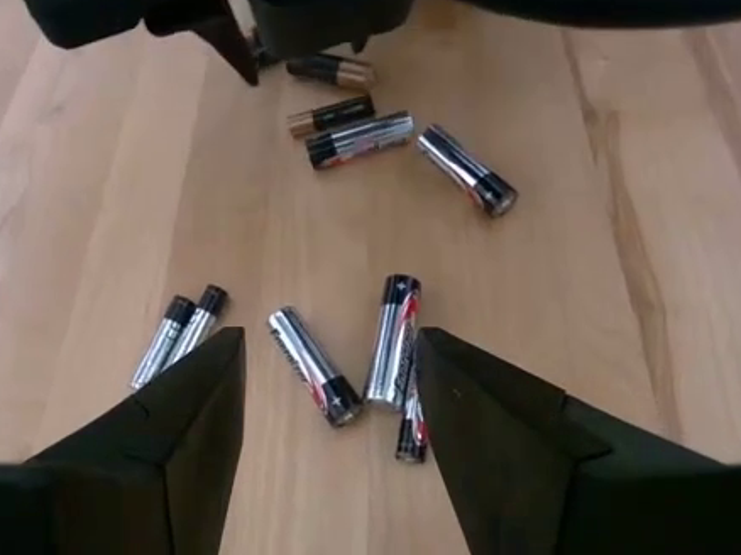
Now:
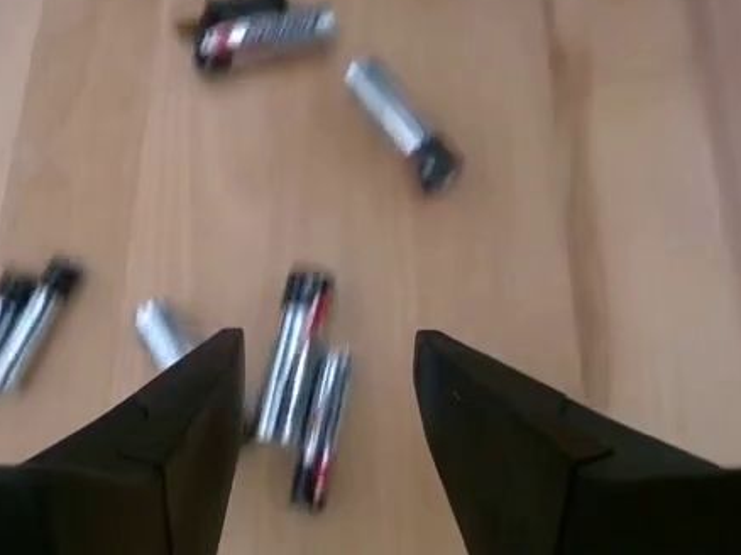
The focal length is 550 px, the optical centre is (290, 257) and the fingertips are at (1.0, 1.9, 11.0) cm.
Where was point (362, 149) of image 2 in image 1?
[437, 196]
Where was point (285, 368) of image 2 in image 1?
[386, 349]
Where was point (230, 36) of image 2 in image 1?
[333, 137]
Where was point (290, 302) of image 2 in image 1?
[386, 302]
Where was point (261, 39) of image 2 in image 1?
[356, 136]
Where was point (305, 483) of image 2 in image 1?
[407, 438]
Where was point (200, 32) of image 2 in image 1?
[309, 136]
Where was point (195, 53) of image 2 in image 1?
[306, 149]
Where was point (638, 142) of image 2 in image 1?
[669, 165]
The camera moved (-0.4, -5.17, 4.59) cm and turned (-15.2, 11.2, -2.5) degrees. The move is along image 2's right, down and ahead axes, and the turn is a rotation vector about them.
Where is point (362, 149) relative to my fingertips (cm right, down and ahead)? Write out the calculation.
Same point in image 1: (437, 196)
Lens distortion: small
With the camera's turn undone = (437, 196) rotated by (15.2, -11.2, 2.5) degrees = (337, 49)
Shift in y = 49 − 149 = -100 px
Pixels from centre = 49 − 257 = -208 px
Depth = (focal length × move down − pixels from centre × move ahead) ÷ shift = (550 × (-5.17) − (-208) × 4.59) ÷ (-100) = (-2843.5 − (-954.72)) ÷ (-100) = -1888.78 ÷ (-100) = 18.9 cm
Right of the camera = (x − centre x) × depth ÷ focal length = (362 − 290) × 18.9 ÷ 550 = 2.5 cm
Down from the camera = (y − centre y) × depth ÷ focal length = (149 − 257) × 18.9 ÷ 550 = -3.7 cm
From the fingertips = (right, down, depth) − fingertips = (2.5, -3.7, 18.9) − (1.0, 1.9, 11.0) = (1.5, -5.6, 7.9) cm
Would closing now pinch that exact spot? no
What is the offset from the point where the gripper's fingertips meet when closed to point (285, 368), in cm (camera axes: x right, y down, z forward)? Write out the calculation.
Same point in image 1: (386, 349)
Lens distortion: small
With the camera's turn undone = (386, 349) rotated by (15.2, -11.2, 2.5) degrees = (276, 203)
Shift in y = 203 − 368 = -165 px
Pixels from centre = 203 − 257 = -54 px
Depth = (focal length × move down − pixels from centre × move ahead) ÷ shift = (550 × (-5.17) − (-54) × 4.59) ÷ (-165) = (-2843.5 − (-247.86)) ÷ (-165) = -2595.64 ÷ (-165) = 15.7 cm
Right of the camera = (x − centre x) × depth ÷ focal length = (285 − 290) × 15.7 ÷ 550 = -0.1 cm
Down from the camera = (y − centre y) × depth ÷ focal length = (368 − 257) × 15.7 ÷ 550 = 3.2 cm
From the fingertips = (right, down, depth) − fingertips = (-0.1, 3.2, 15.7) − (1.0, 1.9, 11.0) = (-1.1, 1.3, 4.7) cm
Would closing now pinch that exact spot? no
